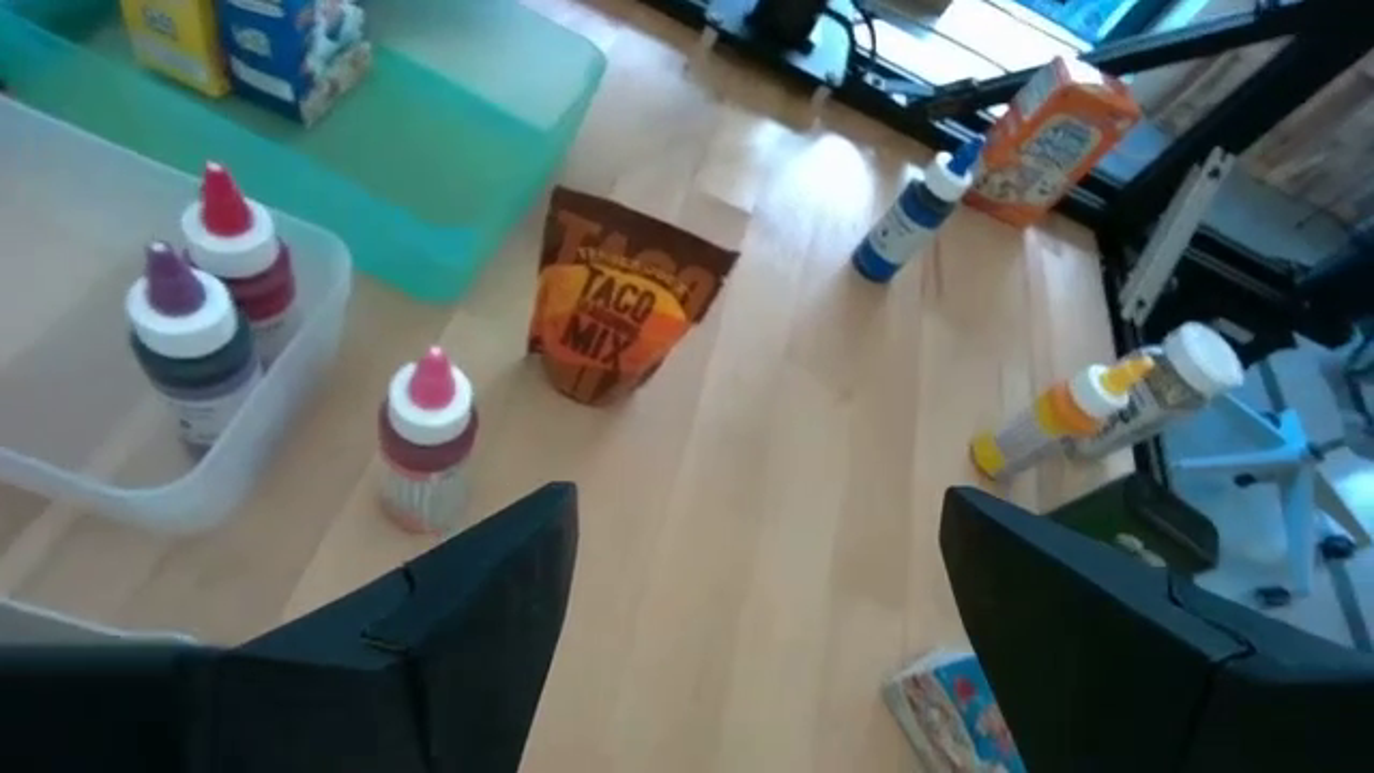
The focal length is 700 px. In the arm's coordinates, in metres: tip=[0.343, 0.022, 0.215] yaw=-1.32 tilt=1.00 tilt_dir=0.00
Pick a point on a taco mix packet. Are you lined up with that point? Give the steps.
Taco mix packet: pixel (632, 271)
Going straight down, the gripper lands at: (521, 732)
Error right in the image ≈ 0.008 m
Error up in the image ≈ 0.166 m
Image right, in the arm's axes = (cos(yaw), sin(yaw)) = (cos(-1.32), sin(-1.32)) = (0.248, -0.969)
Image up, in the arm's axes = (-sin(yaw), cos(yaw)) = (0.969, 0.248)
Move = error right × image right + error up × image up = 0.008 × (0.248, -0.969) + 0.166 × (0.969, 0.248) = (0.163, 0.033) m
Target = tip + move = (0.343, 0.022) + (0.163, 0.033) = (0.506, 0.055) m
Length of the move = √(0.163² + 0.033²) = 0.166 m
Lined up (within 0.02 m)? 0.166 ≥ 0.02, so no
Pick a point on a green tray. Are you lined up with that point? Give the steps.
Green tray: pixel (421, 168)
Going straight down, the gripper lands at: (521, 732)
Error right in the image ≈ -0.101 m
Error up in the image ≈ 0.294 m
Image right, in the arm's axes = (cos(yaw), sin(yaw)) = (cos(-1.32), sin(-1.32)) = (0.248, -0.969)
Image up, in the arm's axes = (-sin(yaw), cos(yaw)) = (0.969, 0.248)
Move = error right × image right + error up × image up = -0.101 × (0.248, -0.969) + 0.294 × (0.969, 0.248) = (0.260, 0.171) m
Target = tip + move = (0.343, 0.022) + (0.260, 0.171) = (0.603, 0.193) m
Length of the move = √(0.260² + 0.171²) = 0.311 m
Lined up (within 0.02 m)? 0.311 ≥ 0.02, so no
